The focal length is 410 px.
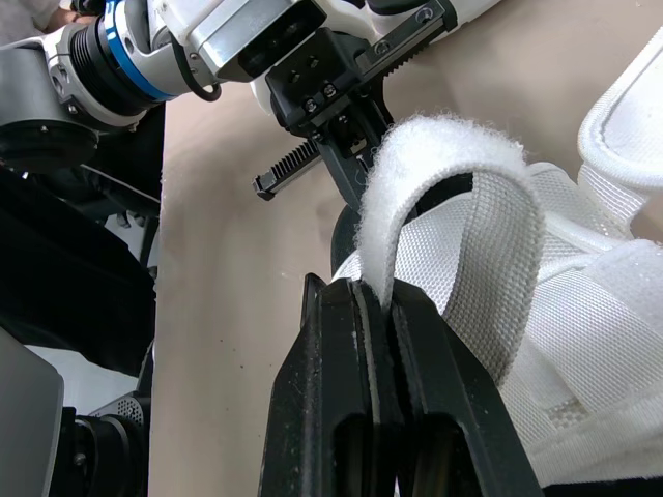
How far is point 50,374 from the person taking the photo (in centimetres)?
29.1

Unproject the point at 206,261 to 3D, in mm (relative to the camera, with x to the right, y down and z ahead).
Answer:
(-88, 7, 285)

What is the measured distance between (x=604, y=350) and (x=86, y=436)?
36.3 cm

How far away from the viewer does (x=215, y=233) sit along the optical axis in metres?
0.292

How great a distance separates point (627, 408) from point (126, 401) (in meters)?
0.401

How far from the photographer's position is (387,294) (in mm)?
76

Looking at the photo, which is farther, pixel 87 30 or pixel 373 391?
pixel 87 30

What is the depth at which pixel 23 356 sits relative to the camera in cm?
27.5

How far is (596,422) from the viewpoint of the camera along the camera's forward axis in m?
0.091

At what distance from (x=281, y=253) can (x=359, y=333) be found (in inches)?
7.48

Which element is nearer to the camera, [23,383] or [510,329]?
[510,329]

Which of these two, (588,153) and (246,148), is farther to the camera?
(246,148)

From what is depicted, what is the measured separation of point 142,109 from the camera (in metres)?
0.264

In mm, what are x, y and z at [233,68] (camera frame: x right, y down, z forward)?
(-35, -65, 143)

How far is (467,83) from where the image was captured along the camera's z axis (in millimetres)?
225

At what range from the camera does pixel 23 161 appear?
0.257 metres

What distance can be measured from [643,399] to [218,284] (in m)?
0.233

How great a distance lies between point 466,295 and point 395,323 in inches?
1.01

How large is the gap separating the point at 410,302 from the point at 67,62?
26.6 centimetres

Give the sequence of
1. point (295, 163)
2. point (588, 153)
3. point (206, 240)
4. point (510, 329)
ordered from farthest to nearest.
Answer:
point (206, 240)
point (295, 163)
point (588, 153)
point (510, 329)

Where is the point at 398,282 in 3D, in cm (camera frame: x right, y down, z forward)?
(1.3, 0.6, 8.1)

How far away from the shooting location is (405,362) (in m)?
0.063

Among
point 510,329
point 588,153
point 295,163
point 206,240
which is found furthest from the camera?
point 206,240
